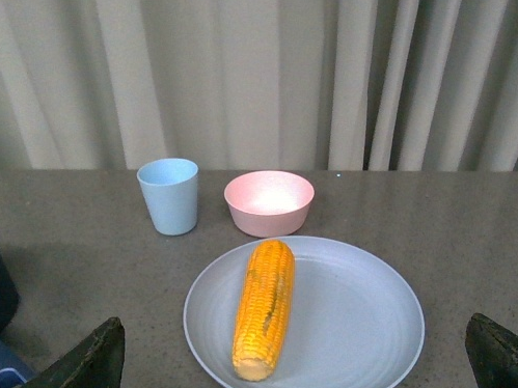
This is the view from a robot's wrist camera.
Q1. narrower than 34 mm, the corn at pixel column 265, row 307?
A1. no

Q2. How far off is the corn at pixel column 265, row 307 from whoever took this picture (mm)?
A2. 367

Q3. What's the camera's distance to the plate at pixel column 363, row 324 (mm)?
A3. 408

